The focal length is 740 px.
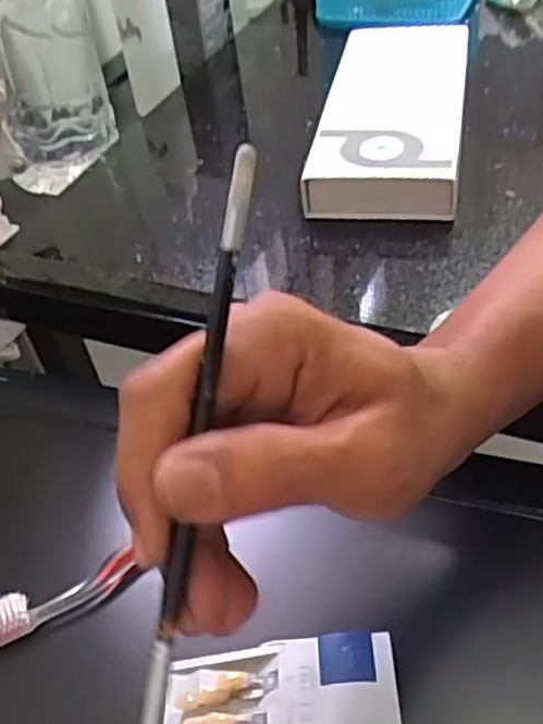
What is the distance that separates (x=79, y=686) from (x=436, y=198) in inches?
14.57

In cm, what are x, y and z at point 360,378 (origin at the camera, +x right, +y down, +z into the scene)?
(2.8, 0.5, 23.3)

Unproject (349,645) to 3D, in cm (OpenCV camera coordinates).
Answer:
(3.4, 12.4, 31.7)

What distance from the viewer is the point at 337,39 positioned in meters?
0.672

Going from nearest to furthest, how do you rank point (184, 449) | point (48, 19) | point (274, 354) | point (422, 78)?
point (184, 449) < point (274, 354) < point (48, 19) < point (422, 78)

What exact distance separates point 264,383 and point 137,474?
4.7 cm

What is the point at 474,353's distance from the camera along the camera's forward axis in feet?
0.907

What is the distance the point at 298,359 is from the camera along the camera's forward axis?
228mm

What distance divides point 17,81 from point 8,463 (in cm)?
27.0

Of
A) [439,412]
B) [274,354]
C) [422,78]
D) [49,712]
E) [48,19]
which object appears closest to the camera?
[274,354]

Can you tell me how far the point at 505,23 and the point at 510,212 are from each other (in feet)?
0.972

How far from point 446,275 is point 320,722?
0.765 feet

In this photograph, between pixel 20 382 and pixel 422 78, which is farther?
pixel 422 78

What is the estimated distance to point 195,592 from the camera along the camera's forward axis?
0.707 ft

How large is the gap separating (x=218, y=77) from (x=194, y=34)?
0.155 ft

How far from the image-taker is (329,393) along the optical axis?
0.232m

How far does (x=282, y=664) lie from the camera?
0.315 m

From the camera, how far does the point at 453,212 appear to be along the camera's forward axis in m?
0.436

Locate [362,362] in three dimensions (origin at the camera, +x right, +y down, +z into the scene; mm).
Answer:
(29, 0, 234)

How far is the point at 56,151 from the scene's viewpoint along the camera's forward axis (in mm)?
544

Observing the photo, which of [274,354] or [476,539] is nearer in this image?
[274,354]

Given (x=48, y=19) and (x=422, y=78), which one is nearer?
(x=48, y=19)

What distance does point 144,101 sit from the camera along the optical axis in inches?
23.87
